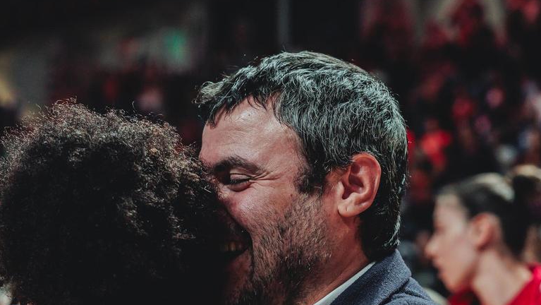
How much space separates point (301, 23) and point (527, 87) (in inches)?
171

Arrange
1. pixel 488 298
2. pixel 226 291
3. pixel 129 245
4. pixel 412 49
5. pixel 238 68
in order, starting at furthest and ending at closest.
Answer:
pixel 412 49, pixel 488 298, pixel 238 68, pixel 226 291, pixel 129 245

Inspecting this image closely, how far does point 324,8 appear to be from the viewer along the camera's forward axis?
11.4m

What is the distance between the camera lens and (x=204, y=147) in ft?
4.87

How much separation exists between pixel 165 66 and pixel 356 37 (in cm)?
349

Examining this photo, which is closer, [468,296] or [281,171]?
[281,171]

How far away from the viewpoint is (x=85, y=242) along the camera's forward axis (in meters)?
1.13

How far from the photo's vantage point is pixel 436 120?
810 centimetres

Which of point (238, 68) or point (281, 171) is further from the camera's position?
point (238, 68)

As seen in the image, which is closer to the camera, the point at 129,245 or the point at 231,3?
the point at 129,245

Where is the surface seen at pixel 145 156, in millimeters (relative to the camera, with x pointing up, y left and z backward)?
(-6, 212, -1226)

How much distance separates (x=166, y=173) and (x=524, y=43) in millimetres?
7921

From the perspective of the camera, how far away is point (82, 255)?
113cm

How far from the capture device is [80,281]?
1133 millimetres

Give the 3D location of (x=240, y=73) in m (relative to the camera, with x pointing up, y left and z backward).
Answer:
(0.17, 0.06, -1.57)

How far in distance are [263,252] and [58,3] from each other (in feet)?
42.7

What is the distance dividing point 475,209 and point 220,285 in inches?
64.2

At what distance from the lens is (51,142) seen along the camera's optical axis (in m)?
1.20

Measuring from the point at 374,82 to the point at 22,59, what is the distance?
14.4 meters

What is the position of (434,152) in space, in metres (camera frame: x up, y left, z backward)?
(-0.01, -1.67, -7.53)

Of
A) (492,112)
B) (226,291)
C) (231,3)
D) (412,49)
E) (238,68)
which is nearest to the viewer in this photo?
(226,291)

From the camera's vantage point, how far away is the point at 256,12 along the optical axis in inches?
475

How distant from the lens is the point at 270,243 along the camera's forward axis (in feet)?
4.48
